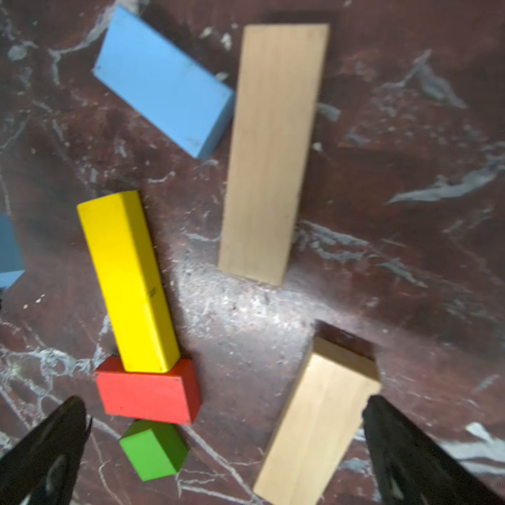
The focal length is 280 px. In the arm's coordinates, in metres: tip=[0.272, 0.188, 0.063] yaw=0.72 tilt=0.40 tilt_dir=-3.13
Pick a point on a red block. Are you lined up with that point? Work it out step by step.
Red block: at (155, 397)
Where the gripper would land: (257, 332)
Gap right in the image ≈ -0.055 m
Gap up in the image ≈ -0.040 m
Image right, in the arm's axes = (cos(yaw), sin(yaw)) = (cos(0.72), sin(0.72)) = (0.752, 0.659)
Image up, in the arm's axes = (-sin(yaw), cos(yaw)) = (-0.659, 0.752)
Move = gap right · image right + gap up · image up = -0.055 · (0.752, 0.659) + (-0.040) · (-0.659, 0.752) = (-0.015, -0.066) m
Target = tip + move = (0.272, 0.188) + (-0.015, -0.066) = (0.257, 0.122) m
Length of the move = √((-0.015)² + (-0.066)²) = 0.068 m
Lined up (within 0.02 m)? 0.068 ≥ 0.02, so no
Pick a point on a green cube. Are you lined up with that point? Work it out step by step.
Green cube: at (152, 444)
Where the gripper would land: (257, 332)
Gap right in the image ≈ -0.059 m
Gap up in the image ≈ -0.073 m
Image right, in the arm's axes = (cos(yaw), sin(yaw)) = (cos(0.72), sin(0.72)) = (0.752, 0.659)
Image up, in the arm's axes = (-sin(yaw), cos(yaw)) = (-0.659, 0.752)
Move = gap right · image right + gap up · image up = -0.059 · (0.752, 0.659) + (-0.073) · (-0.659, 0.752) = (0.004, -0.094) m
Target = tip + move = (0.272, 0.188) + (0.004, -0.094) = (0.276, 0.094) m
Length of the move = √(0.004² + (-0.094)²) = 0.094 m
Lined up (within 0.02 m)? 0.094 ≥ 0.02, so no
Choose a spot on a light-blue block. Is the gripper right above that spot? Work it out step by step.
Light-blue block: at (186, 102)
Where the gripper would land: (257, 332)
Gap right in the image ≈ -0.028 m
Gap up in the image ≈ 0.099 m
Image right, in the arm's axes = (cos(yaw), sin(yaw)) = (cos(0.72), sin(0.72)) = (0.752, 0.659)
Image up, in the arm's axes = (-sin(yaw), cos(yaw)) = (-0.659, 0.752)
Move = gap right · image right + gap up · image up = -0.028 · (0.752, 0.659) + 0.099 · (-0.659, 0.752) = (-0.086, 0.056) m
Target = tip + move = (0.272, 0.188) + (-0.086, 0.056) = (0.186, 0.244) m
Length of the move = √((-0.086)² + 0.056²) = 0.103 m
Lined up (within 0.02 m)? 0.103 ≥ 0.02, so no
